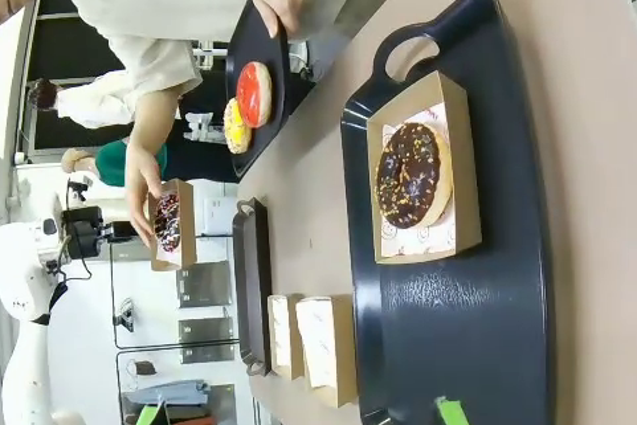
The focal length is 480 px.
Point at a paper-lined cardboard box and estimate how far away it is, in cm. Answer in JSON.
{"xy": [435, 101], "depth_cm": 34.8}
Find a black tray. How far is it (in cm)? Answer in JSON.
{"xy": [457, 329], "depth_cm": 38.8}
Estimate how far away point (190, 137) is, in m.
3.234
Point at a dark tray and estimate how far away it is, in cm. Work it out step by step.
Position in the image: (252, 250)
Edge pixels: (248, 200), (258, 373)
Size in pixels = √((258 − 248)² + (373 − 200)²) = 173 px
True size ≈ 39.4 cm
Depth = focal length × true size / size in pixels = 480 × 39.4 / 173 = 109.3 cm
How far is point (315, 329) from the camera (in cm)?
69.9
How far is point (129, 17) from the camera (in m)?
0.674
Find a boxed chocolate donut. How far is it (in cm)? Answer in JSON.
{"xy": [425, 211], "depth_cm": 36.8}
